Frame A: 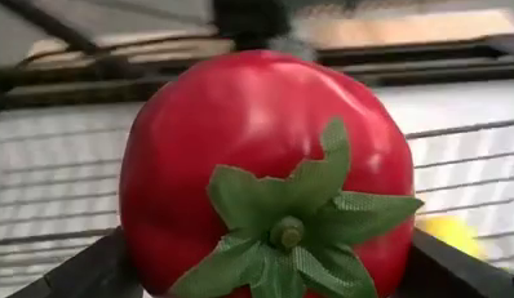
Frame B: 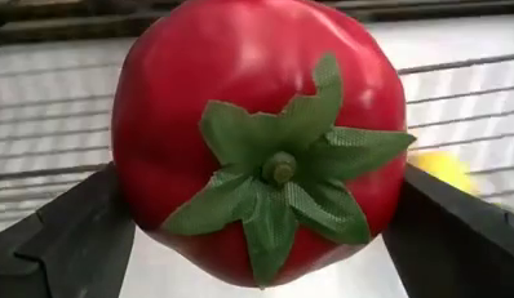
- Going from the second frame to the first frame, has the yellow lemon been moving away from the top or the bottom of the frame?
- the top
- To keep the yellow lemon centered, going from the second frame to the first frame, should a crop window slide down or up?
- down
